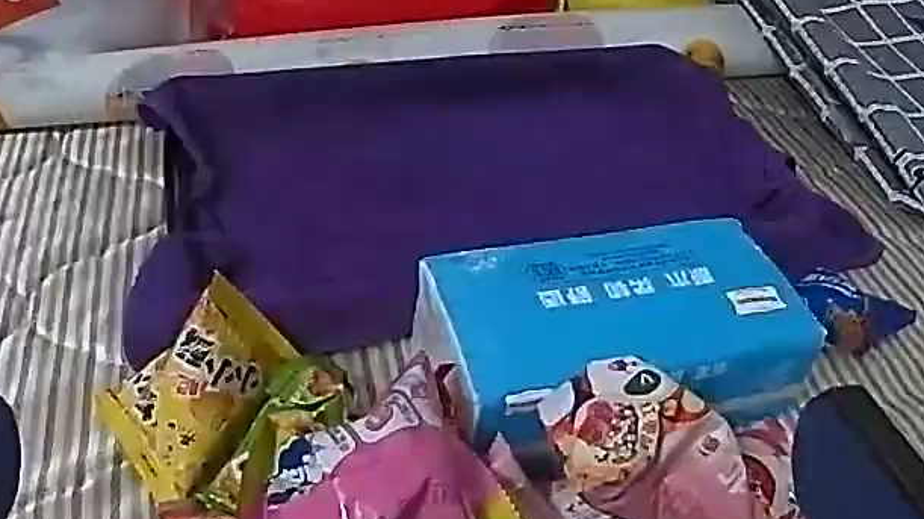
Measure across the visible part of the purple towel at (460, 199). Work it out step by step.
True size ≈ 34.2 cm
Edge pixels: (168, 220), (796, 175)
Size in the image = √((796 - 168)² + (220 - 175)²) = 630 px
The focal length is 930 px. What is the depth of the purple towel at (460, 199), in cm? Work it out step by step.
Depth = focal length × true size / size in the image = 930 × 34.2 / 630 = 50.5 cm
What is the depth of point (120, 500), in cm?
33.9
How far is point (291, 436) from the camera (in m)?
0.313
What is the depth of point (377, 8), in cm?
64.1
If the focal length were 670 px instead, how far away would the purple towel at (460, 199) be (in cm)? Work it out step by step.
Depth = focal length × true size / size in the image = 670 × 34.2 / 630 = 36.4 cm
